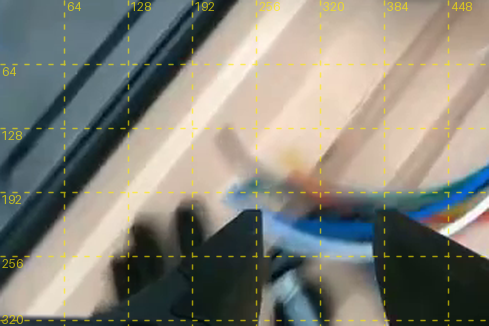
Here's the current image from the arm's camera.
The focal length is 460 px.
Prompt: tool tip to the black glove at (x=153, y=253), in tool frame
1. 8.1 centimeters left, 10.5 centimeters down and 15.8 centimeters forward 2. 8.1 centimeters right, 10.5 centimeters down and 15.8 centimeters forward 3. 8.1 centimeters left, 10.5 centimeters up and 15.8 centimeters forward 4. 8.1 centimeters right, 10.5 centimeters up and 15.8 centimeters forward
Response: 1.

